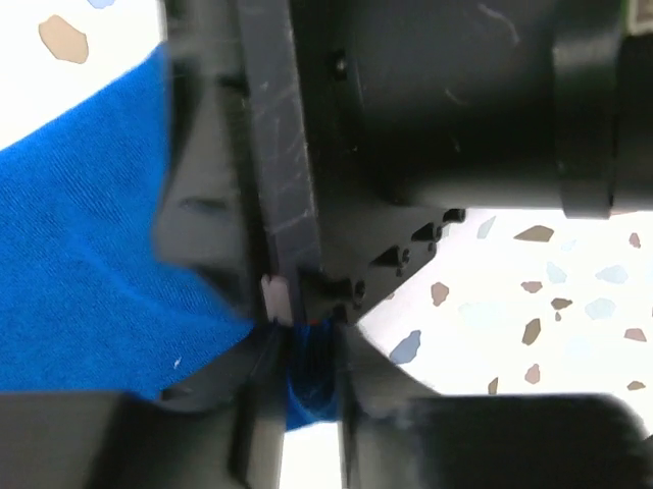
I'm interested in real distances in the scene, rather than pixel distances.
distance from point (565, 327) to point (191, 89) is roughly 7.5 in
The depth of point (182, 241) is 5.2 in.
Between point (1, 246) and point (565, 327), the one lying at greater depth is point (565, 327).
